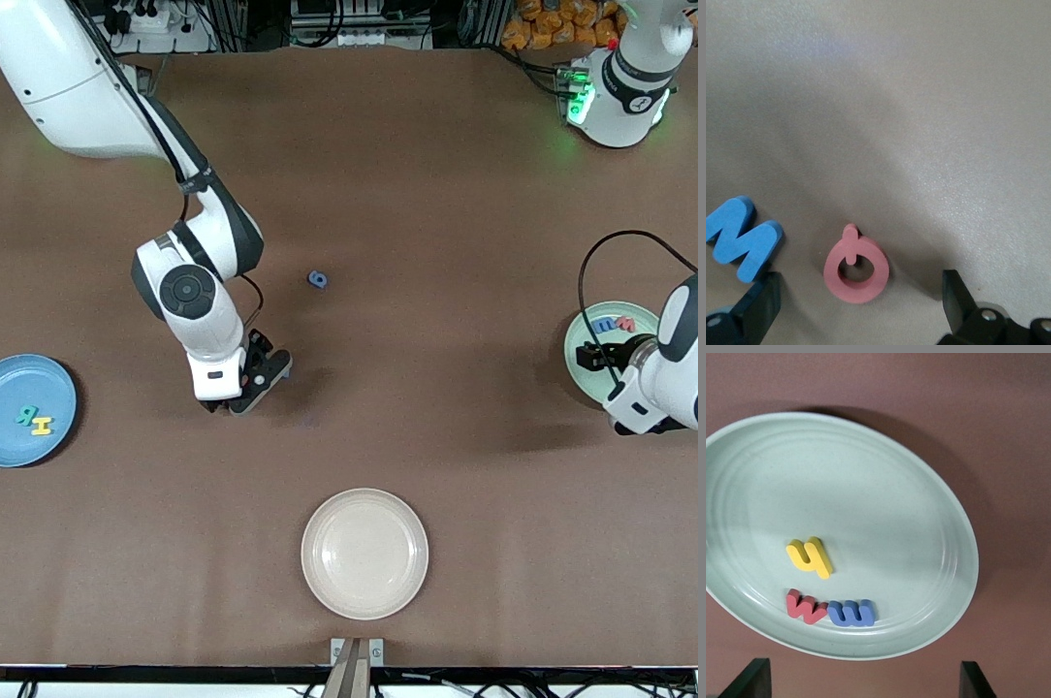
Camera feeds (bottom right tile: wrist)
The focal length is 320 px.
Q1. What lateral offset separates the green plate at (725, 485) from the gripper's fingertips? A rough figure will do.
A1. 4 inches left

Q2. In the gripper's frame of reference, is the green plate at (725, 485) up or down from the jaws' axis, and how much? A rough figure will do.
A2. 4 inches up

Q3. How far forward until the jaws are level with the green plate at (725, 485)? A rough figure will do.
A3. 2 inches

